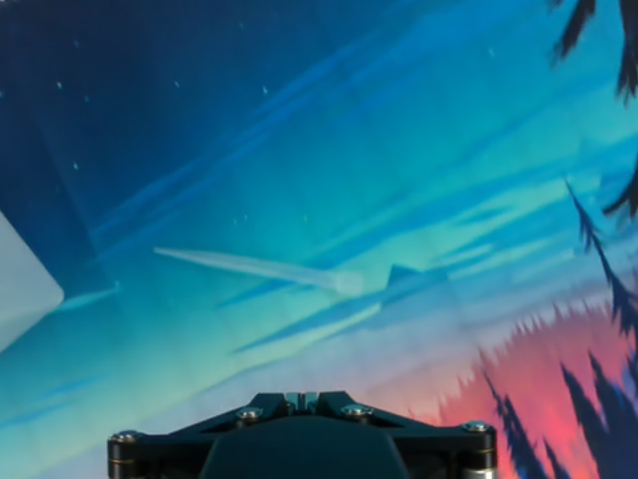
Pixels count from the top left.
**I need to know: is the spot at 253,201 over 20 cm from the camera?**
yes

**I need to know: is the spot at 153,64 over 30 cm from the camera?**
yes

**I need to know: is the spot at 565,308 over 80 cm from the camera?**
no

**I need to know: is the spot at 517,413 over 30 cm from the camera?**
yes

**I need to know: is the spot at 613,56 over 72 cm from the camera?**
no

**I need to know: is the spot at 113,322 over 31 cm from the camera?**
yes

